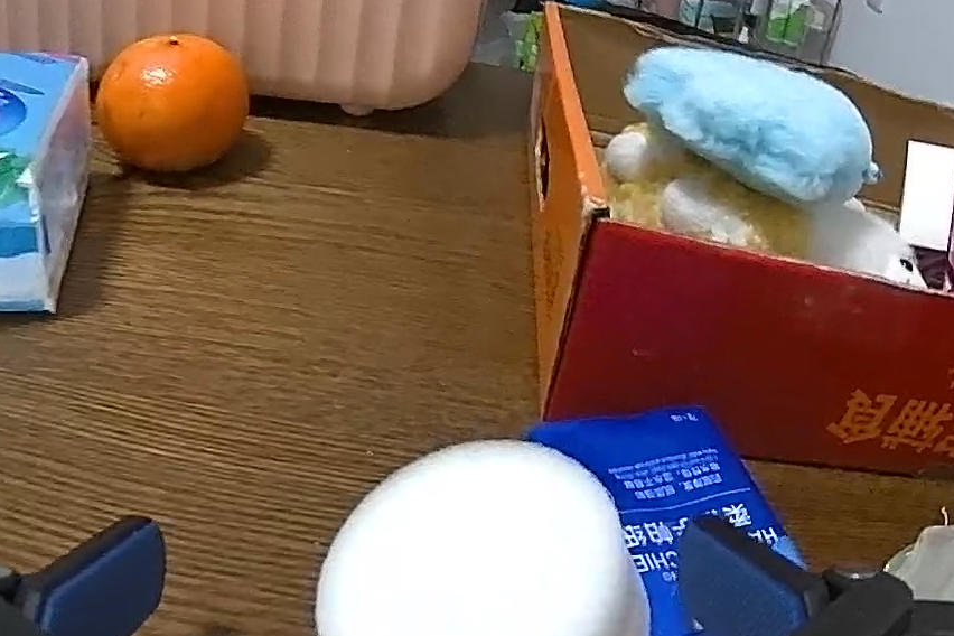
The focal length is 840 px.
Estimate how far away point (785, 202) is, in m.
0.252
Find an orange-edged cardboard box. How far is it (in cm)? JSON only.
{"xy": [816, 364], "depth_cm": 21.3}
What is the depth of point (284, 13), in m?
0.362
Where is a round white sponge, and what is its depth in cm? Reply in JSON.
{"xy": [480, 597], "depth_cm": 14.0}
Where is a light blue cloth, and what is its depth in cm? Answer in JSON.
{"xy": [773, 127], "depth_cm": 22.7}
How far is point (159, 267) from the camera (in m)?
0.282
